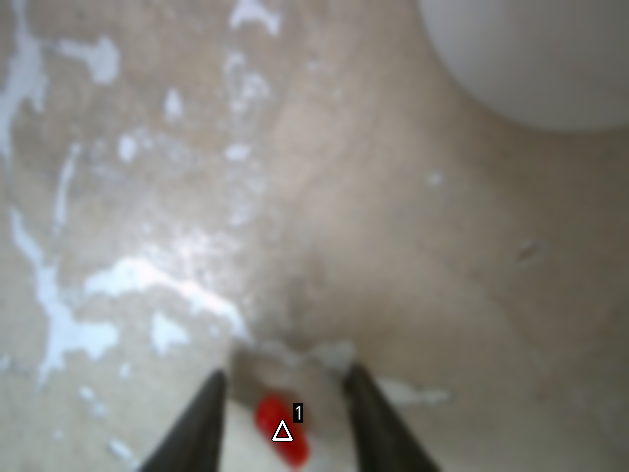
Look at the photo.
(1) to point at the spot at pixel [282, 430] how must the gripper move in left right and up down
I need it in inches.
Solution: Left 0.1 in / down 0.5 in
